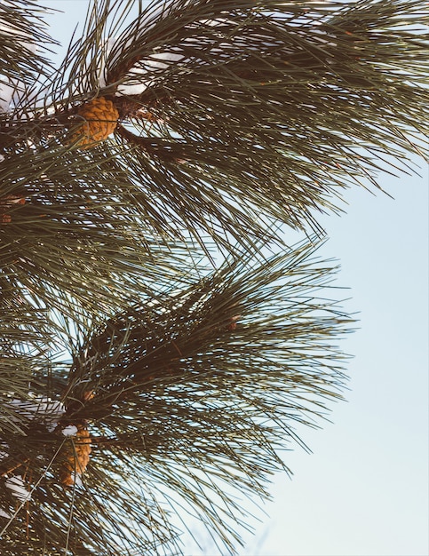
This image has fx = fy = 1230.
[request] If I'm looking through this camera, how far away is the small pine cone at [75, 456]?
A: 106.8 cm
B: 218.6 cm
[reply] A
[request] How far does the point at [26, 367] lie from the point of view of this shot?
A: 33.7 cm
B: 100.5 cm
C: 69.8 cm
D: 48.5 cm
[reply] B
[request] What's the camera's distance to the point at [171, 183]?
A: 204.1 cm
B: 112.6 cm
[reply] B
[request] Give the depth of the point at [246, 315] relative to the camera.
A: 119.7 cm
B: 54.5 cm
[reply] A
[request] Depth reading at the point at [289, 144]?
A: 590.3 cm
B: 336.5 cm
C: 191.8 cm
D: 109.4 cm
[reply] D
[request] Please estimate how far the small pine cone at [75, 456] lies from the point at [171, 183].
A: 17.7 cm
B: 26.2 cm
[reply] B
